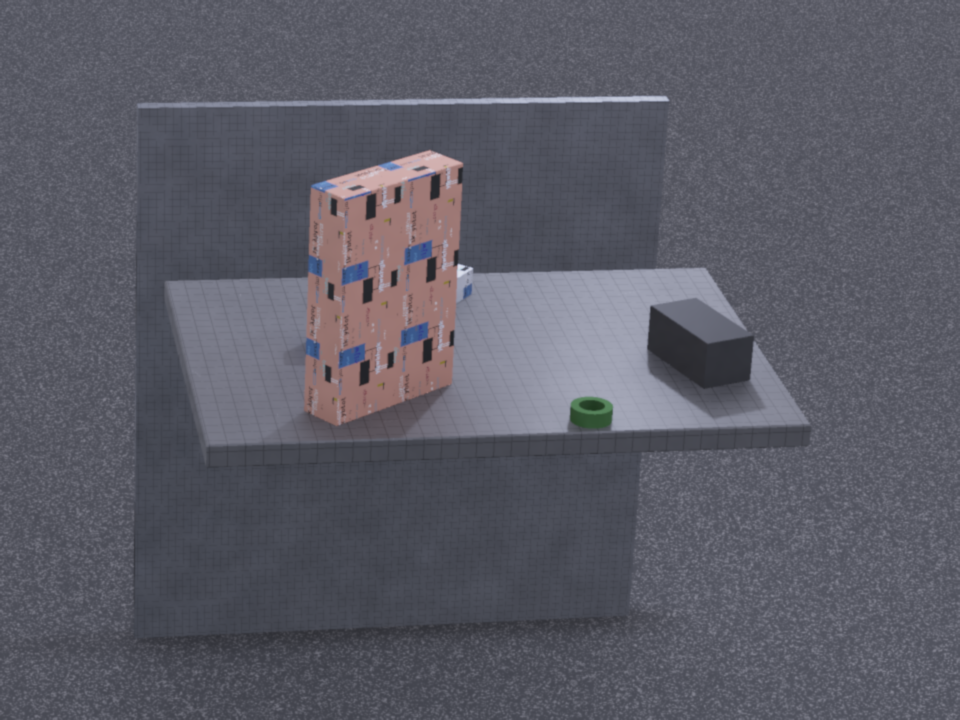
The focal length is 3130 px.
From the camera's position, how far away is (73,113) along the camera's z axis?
678.4cm

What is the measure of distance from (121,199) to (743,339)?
267.6 centimetres

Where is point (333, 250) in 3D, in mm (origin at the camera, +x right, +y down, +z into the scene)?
(-171, -128, 3642)

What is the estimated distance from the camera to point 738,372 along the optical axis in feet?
12.772

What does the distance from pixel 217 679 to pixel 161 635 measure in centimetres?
15.2

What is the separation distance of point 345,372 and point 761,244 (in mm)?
2678

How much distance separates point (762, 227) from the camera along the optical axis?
6356mm

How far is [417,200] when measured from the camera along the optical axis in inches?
145.56

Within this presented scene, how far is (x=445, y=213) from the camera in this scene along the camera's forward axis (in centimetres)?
374.1

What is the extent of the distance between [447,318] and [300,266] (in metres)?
0.692

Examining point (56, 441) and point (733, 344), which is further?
point (56, 441)

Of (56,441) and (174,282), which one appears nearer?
(174,282)

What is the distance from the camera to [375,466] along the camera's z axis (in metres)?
4.607

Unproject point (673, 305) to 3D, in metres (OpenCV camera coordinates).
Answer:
(0.245, -0.069, 3.959)

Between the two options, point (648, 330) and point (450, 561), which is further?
point (450, 561)

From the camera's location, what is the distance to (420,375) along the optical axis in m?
3.802

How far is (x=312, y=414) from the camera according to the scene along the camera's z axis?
3746mm
